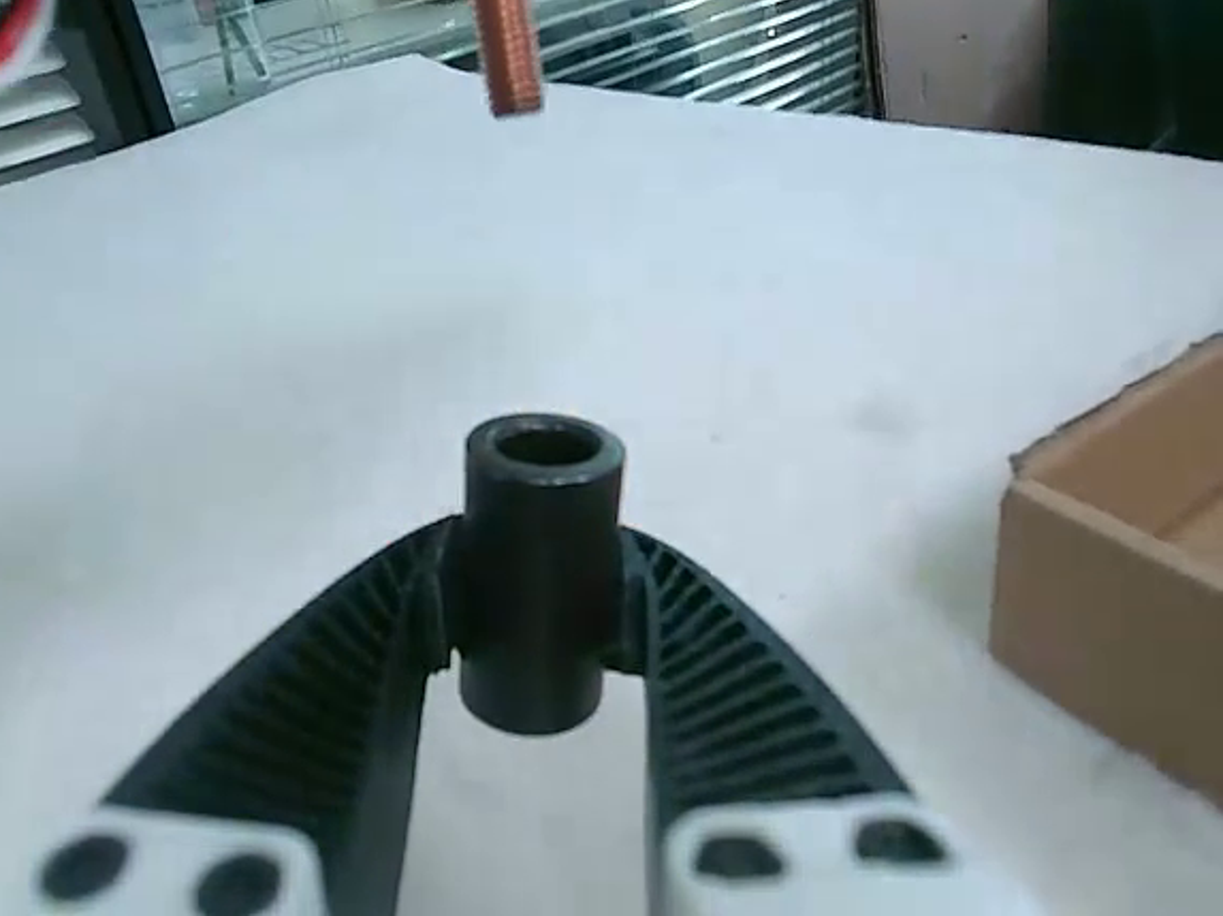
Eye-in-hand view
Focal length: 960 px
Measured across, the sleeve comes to 19 millimeters.
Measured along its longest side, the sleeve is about 39 millimeters.
